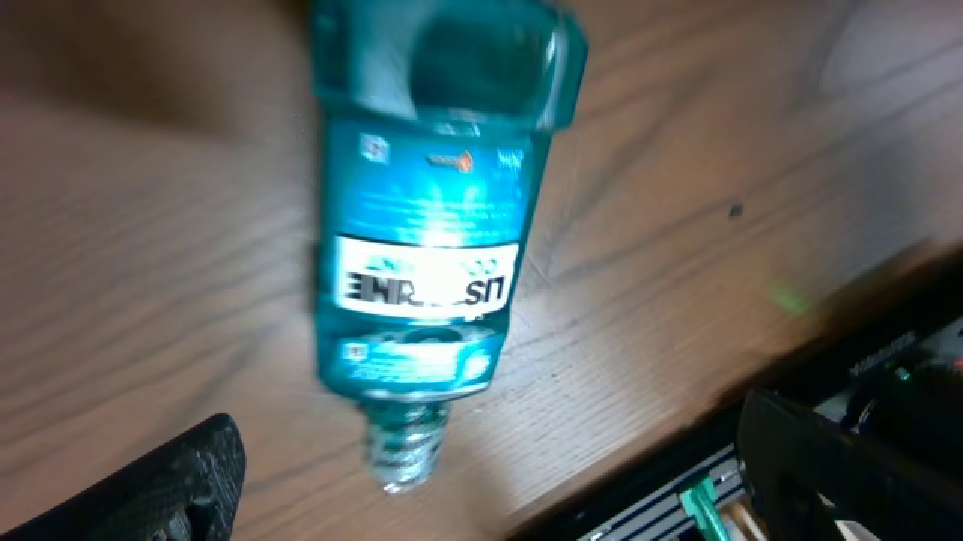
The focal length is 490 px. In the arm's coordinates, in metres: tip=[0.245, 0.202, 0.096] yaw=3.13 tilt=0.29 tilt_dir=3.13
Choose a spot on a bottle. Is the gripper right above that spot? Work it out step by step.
Bottle: pixel (429, 257)
Spot straight below the gripper: (415, 289)
Gap right in the picture ≈ 0.005 m
Gap up in the picture ≈ 0.011 m
Picture right, in the arm's axes = (cos(yaw), sin(yaw)) = (cos(3.13), sin(3.13)) = (-1.000, 0.012)
Picture up, in the arm's axes = (-sin(yaw), cos(yaw)) = (-0.012, -1.000)
Move = gap right · picture right + gap up · picture up = 0.005 · (-1.000, 0.012) + 0.011 · (-0.012, -1.000) = (-0.005, -0.011) m
Goal = tip + move = (0.245, 0.202) + (-0.005, -0.011) = (0.240, 0.191) m
Length of the move = √((-0.005)² + (-0.011)²) = 0.012 m
Lined up (within 0.02 m)? 0.012 < 0.02, so yes
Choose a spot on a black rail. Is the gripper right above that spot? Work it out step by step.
Black rail: pixel (843, 374)
Spot straight below the gripper: (415, 289)
Gap right in the picture ≈ 0.254 m
Gap up in the picture ≈ -0.105 m
Picture right, in the arm's axes = (cos(yaw), sin(yaw)) = (cos(3.13), sin(3.13)) = (-1.000, 0.012)
Picture up, in the arm's axes = (-sin(yaw), cos(yaw)) = (-0.012, -1.000)
Move = gap right · picture right + gap up · picture up = 0.254 · (-1.000, 0.012) + (-0.105) · (-0.012, -1.000) = (-0.253, 0.108) m
Goal = tip + move = (0.245, 0.202) + (-0.253, 0.108) = (-0.008, 0.310) m
Length of the move = √((-0.253)² + 0.108²) = 0.275 m
Lined up (within 0.02 m)? 0.275 ≥ 0.02, so no
